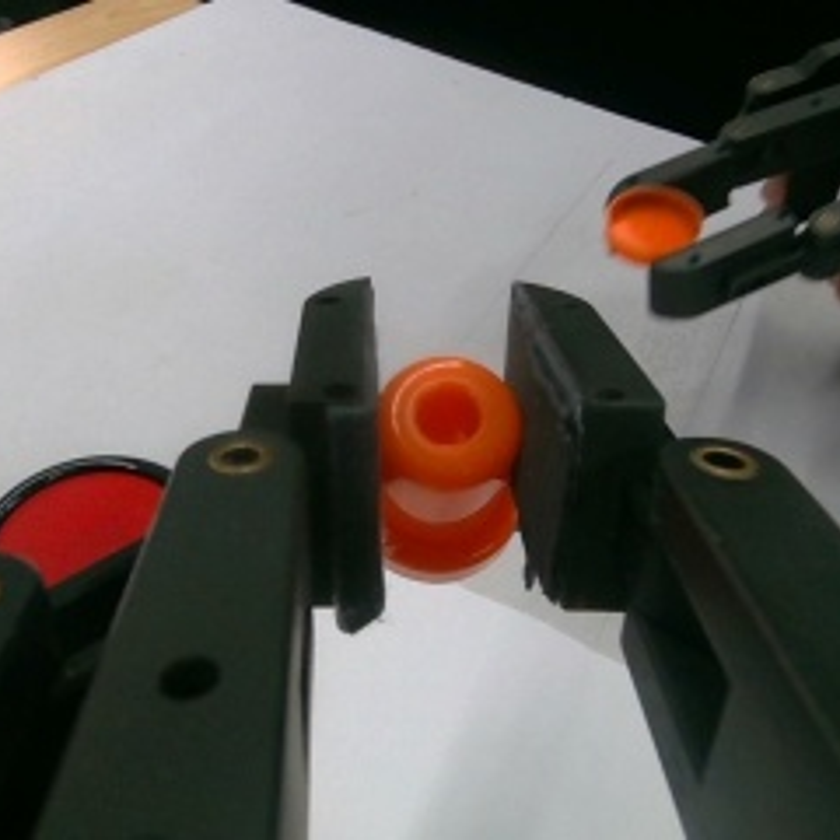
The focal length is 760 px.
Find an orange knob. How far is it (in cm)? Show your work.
Pixel: (446, 407)
Edge pixels: (449, 358), (449, 579)
Size in the image = 579 − 358 = 221 px
Actual size ≈ 3.1 cm
Distance from the camera = focal length × actual size / size in the image = 760 × 3.1 / 221 = 10.7 cm
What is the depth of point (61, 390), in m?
0.267
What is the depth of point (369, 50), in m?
0.489
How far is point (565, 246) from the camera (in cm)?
36.2
